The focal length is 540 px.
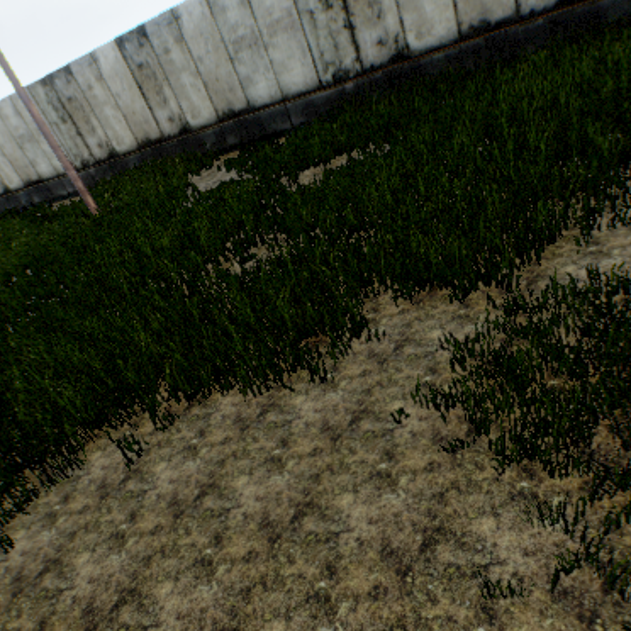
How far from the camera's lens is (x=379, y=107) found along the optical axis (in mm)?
12913

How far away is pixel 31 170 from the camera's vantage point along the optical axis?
22525mm

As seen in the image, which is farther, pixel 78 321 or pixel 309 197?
pixel 309 197

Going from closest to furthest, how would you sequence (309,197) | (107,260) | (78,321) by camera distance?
(78,321) → (309,197) → (107,260)

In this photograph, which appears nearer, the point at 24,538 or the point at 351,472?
the point at 351,472

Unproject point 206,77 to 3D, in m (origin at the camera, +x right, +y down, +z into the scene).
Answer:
(-3.08, -6.52, 16.40)

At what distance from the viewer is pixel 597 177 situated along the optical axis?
6.09m

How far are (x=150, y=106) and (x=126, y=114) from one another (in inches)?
45.6

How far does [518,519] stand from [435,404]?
1.20 meters

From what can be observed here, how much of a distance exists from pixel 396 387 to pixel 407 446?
2.47 feet

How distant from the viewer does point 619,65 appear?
29.7 feet

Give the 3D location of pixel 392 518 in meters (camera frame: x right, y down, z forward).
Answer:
(0.51, 1.35, 3.43)

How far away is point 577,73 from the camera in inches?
357

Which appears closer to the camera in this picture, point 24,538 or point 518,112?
point 24,538

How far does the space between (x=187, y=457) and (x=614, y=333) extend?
3.67 metres

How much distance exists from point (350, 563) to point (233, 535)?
1000 millimetres

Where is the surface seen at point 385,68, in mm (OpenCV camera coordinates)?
(1679, -5743, 13926)

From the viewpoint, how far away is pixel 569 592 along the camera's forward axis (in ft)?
8.61

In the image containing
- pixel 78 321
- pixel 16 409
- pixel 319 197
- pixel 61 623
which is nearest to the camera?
pixel 61 623

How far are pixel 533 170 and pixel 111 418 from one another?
5.45 meters

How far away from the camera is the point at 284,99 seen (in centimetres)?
1563

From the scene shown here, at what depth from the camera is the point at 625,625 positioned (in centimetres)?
240

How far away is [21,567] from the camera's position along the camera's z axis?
14.2 feet
